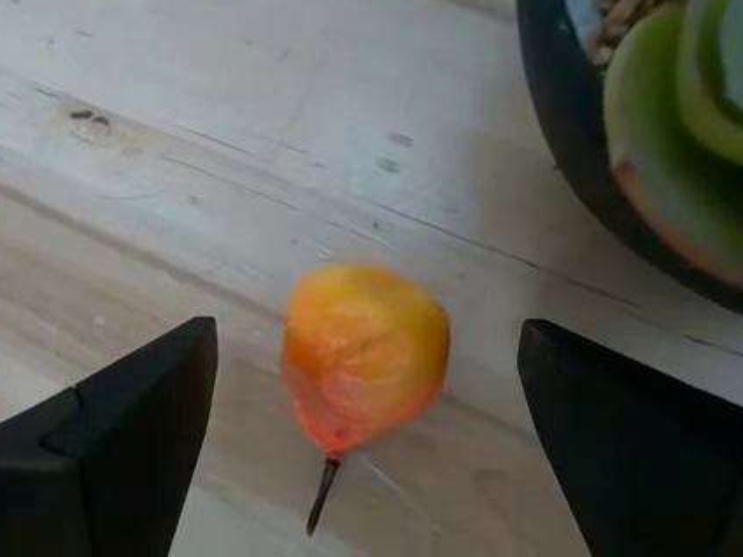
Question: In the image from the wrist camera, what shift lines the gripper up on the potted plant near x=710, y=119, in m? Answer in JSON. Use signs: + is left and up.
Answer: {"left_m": -0.025, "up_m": 0.048}

